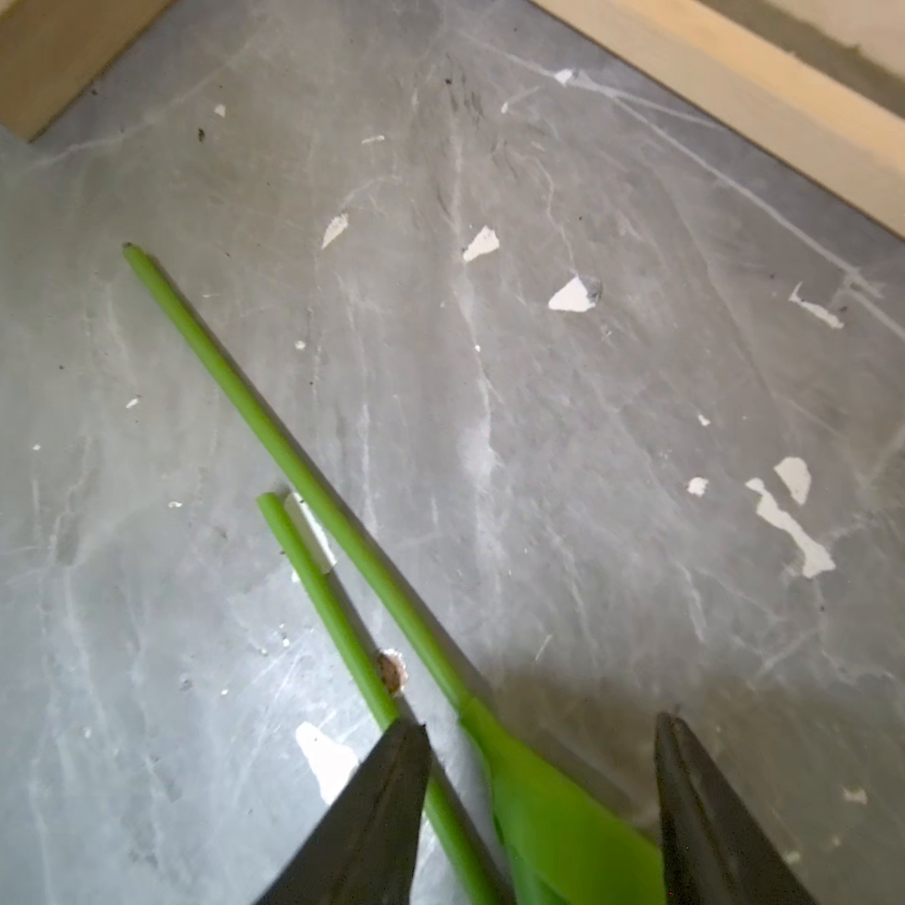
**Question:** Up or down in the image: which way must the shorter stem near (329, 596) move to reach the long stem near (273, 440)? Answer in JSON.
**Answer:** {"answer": "up"}

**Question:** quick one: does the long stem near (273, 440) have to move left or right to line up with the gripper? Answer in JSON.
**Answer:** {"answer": "right"}

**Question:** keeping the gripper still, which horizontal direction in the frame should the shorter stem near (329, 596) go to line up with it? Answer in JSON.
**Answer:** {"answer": "right"}

